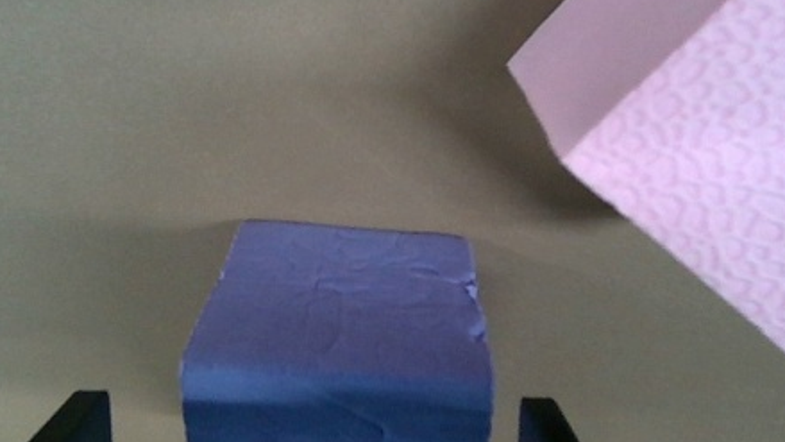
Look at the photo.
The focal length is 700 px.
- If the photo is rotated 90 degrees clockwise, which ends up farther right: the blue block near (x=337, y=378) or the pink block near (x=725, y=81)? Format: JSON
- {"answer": "the pink block"}
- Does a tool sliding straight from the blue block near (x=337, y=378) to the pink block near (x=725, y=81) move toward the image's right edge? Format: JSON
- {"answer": "yes"}
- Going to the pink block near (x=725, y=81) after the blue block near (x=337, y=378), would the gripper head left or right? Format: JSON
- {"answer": "right"}
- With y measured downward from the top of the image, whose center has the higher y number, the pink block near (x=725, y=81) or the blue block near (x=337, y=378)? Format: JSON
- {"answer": "the blue block"}
